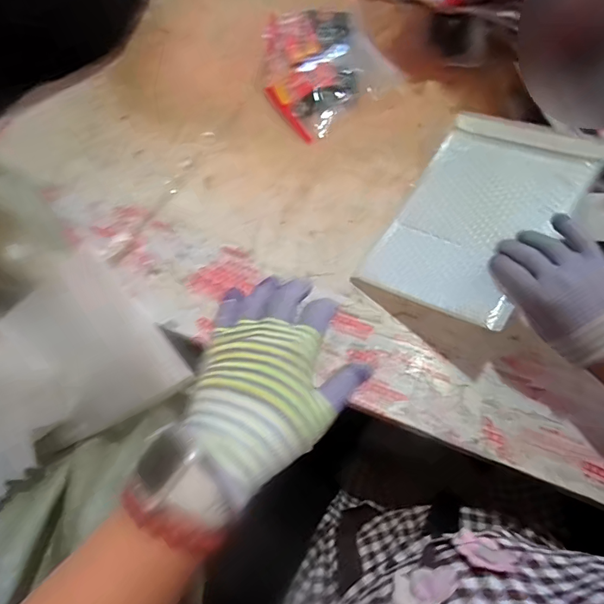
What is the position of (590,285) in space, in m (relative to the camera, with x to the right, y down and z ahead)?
(0.269, -0.015, 0.385)

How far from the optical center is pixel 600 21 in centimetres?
55.3

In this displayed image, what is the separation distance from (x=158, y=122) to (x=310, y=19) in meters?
0.302

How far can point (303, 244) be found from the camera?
0.576 meters

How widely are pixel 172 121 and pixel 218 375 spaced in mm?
532

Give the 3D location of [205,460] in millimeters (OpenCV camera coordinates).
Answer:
(-53, 89, 245)

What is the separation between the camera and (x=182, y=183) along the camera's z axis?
64.3 centimetres

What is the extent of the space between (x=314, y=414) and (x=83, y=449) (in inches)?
17.29

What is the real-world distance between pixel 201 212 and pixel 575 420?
0.515 meters

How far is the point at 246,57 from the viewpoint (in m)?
0.759

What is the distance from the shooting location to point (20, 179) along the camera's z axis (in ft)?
1.841

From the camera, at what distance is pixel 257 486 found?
25.4 centimetres

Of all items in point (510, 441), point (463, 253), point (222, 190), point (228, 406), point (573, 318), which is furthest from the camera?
point (222, 190)

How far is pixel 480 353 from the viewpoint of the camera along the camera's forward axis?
0.470m

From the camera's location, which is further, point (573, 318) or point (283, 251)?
point (283, 251)

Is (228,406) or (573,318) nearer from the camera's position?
(228,406)

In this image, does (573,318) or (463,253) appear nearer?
(573,318)

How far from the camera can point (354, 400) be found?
462 millimetres

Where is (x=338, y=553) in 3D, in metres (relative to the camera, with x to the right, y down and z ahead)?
(0.039, 0.265, 0.446)

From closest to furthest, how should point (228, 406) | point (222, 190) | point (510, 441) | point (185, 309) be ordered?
point (228, 406)
point (510, 441)
point (185, 309)
point (222, 190)

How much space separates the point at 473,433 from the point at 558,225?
8.93 inches

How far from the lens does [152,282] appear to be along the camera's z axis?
0.559 m

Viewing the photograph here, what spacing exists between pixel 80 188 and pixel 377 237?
0.428 meters
